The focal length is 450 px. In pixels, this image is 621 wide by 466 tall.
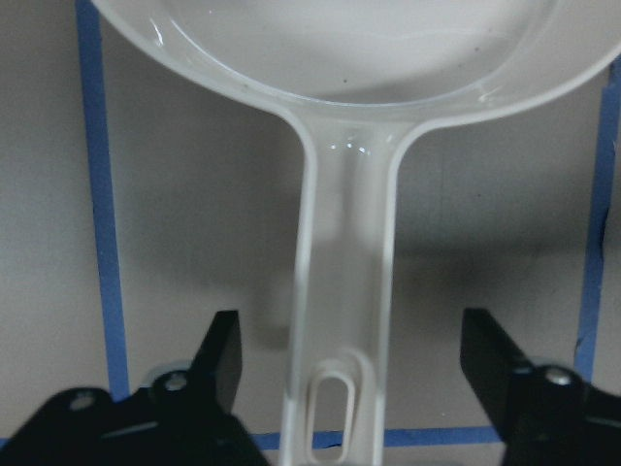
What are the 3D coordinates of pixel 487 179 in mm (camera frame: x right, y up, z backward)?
(84, 26, -217)

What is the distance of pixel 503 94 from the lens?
184 mm

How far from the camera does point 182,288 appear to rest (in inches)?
8.49

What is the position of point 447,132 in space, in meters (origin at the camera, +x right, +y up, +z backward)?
(0.064, 0.048, -0.215)

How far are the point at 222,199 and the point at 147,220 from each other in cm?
3.7

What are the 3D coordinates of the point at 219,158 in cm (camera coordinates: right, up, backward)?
(-4.5, 3.5, -21.2)

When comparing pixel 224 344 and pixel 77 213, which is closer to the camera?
pixel 224 344

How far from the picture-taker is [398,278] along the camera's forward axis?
21.8 centimetres

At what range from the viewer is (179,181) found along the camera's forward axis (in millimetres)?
212

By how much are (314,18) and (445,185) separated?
0.097m

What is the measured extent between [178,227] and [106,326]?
0.194 feet

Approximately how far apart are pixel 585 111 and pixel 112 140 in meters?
0.227

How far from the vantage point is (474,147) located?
21.6 cm

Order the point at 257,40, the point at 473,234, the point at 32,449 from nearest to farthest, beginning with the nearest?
the point at 32,449
the point at 257,40
the point at 473,234

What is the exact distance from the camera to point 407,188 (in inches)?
8.48

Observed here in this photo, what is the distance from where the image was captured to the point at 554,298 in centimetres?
22.3

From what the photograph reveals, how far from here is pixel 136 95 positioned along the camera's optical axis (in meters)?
0.209

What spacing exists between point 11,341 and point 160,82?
0.469 feet

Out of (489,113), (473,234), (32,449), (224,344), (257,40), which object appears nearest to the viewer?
(32,449)

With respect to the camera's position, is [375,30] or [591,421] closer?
[591,421]

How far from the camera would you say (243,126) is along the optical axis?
0.211m

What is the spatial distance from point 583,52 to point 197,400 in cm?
17.6

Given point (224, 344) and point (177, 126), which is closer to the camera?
point (224, 344)
